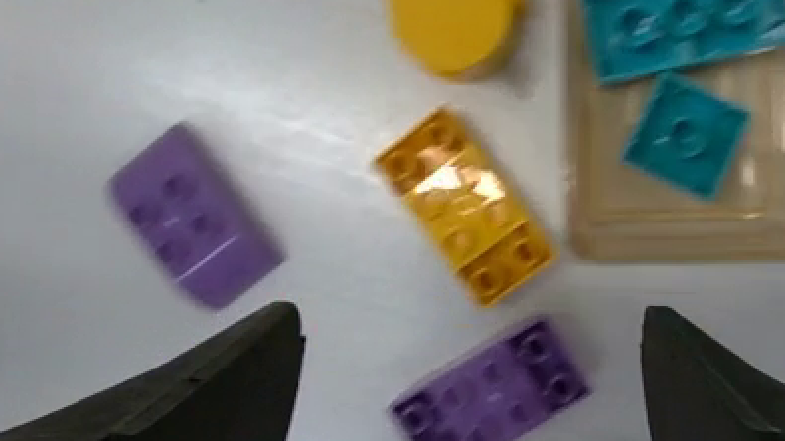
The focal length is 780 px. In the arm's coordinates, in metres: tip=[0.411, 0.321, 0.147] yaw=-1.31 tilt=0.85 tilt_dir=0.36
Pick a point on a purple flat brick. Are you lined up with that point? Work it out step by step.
Purple flat brick: at (489, 392)
Spot straight below the gripper: (518, 273)
Error right in the image ≈ -0.010 m
Error up in the image ≈ -0.040 m
Image right, in the arm's axes = (cos(yaw), sin(yaw)) = (cos(-1.31), sin(-1.31)) = (0.258, -0.966)
Image up, in the arm's axes = (-sin(yaw), cos(yaw)) = (0.966, 0.258)
Move = error right × image right + error up × image up = -0.010 × (0.258, -0.966) + (-0.040) × (0.966, 0.258) = (-0.041, -0.001) m
New position = tip + move = (0.411, 0.321) + (-0.041, -0.001) = (0.370, 0.320) m
Length of the move = √((-0.041)² + (-0.001)²) = 0.041 m
Lined up (within 0.02 m)? 0.041 ≥ 0.02, so no
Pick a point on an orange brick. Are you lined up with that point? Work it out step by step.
Orange brick: at (466, 205)
Spot straight below the gripper: (518, 273)
Error right in the image ≈ -0.018 m
Error up in the image ≈ 0.022 m
Image right, in the arm's axes = (cos(yaw), sin(yaw)) = (cos(-1.31), sin(-1.31)) = (0.258, -0.966)
Image up, in the arm's axes = (-sin(yaw), cos(yaw)) = (0.966, 0.258)
Move = error right × image right + error up × image up = -0.018 × (0.258, -0.966) + 0.022 × (0.966, 0.258) = (0.017, 0.023) m
New position = tip + move = (0.411, 0.321) + (0.017, 0.023) = (0.428, 0.344) m
Length of the move = √(0.017² + 0.023²) = 0.029 m
Lined up (within 0.02 m)? 0.029 ≥ 0.02, so no
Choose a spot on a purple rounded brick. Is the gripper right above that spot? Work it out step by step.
Purple rounded brick: at (195, 213)
Spot straight below the gripper: (518, 273)
Error right in the image ≈ -0.109 m
Error up in the image ≈ 0.019 m
Image right, in the arm's axes = (cos(yaw), sin(yaw)) = (cos(-1.31), sin(-1.31)) = (0.258, -0.966)
Image up, in the arm's axes = (-sin(yaw), cos(yaw)) = (0.966, 0.258)
Move = error right × image right + error up × image up = -0.109 × (0.258, -0.966) + 0.019 × (0.966, 0.258) = (-0.010, 0.110) m
New position = tip + move = (0.411, 0.321) + (-0.010, 0.110) = (0.401, 0.431) m
Length of the move = √((-0.010)² + 0.110²) = 0.110 m
Lined up (within 0.02 m)? 0.110 ≥ 0.02, so no
